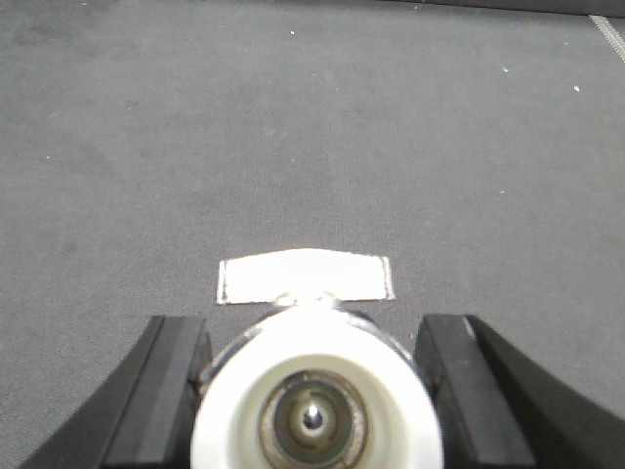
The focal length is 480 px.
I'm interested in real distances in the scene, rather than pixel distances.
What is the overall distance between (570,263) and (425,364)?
1.395 feet

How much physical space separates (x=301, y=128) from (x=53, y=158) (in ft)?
0.905

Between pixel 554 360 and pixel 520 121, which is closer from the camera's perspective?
pixel 554 360

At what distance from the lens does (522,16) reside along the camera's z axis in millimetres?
800

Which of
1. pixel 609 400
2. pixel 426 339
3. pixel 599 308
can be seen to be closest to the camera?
pixel 426 339

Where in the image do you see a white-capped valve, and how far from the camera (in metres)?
[312, 401], 0.099 metres

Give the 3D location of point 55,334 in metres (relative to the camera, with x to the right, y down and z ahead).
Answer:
(-0.204, 0.092, 0.386)

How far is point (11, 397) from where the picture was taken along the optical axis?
1.150 feet

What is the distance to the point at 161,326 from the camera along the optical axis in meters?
0.104

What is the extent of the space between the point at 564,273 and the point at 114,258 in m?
0.416

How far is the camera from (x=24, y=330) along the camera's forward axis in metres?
0.388

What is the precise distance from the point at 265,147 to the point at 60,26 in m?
0.399

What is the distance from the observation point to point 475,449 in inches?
2.90

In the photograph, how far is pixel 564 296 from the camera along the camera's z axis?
1.432 ft

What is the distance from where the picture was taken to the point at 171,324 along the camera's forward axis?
4.10 inches

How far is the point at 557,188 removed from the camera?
1.749ft

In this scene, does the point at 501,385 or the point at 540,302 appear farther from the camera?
the point at 540,302

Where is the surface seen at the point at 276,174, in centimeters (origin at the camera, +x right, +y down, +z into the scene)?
(-3.8, -4.8, 52.7)
